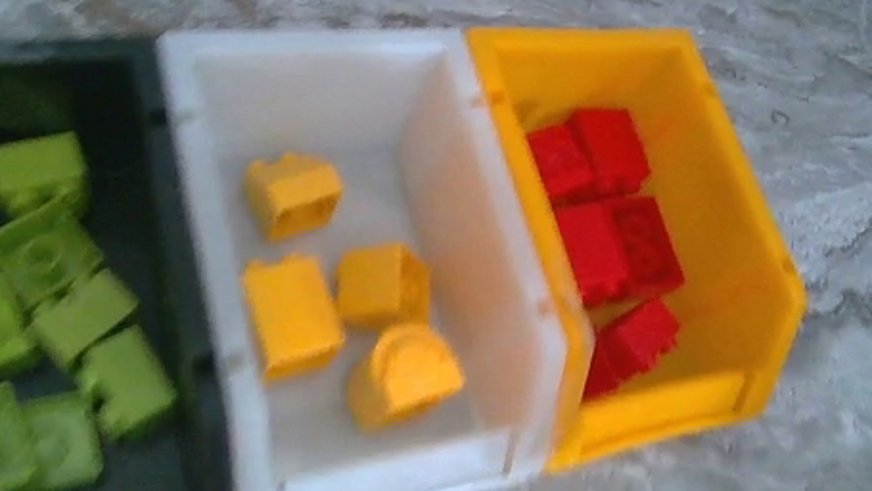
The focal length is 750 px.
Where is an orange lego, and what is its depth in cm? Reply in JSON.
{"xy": [294, 192], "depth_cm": 31.2}
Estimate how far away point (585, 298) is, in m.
0.346
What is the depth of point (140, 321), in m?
0.303
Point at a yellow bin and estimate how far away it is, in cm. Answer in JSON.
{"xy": [740, 302], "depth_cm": 33.8}
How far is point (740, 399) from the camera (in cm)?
33.6
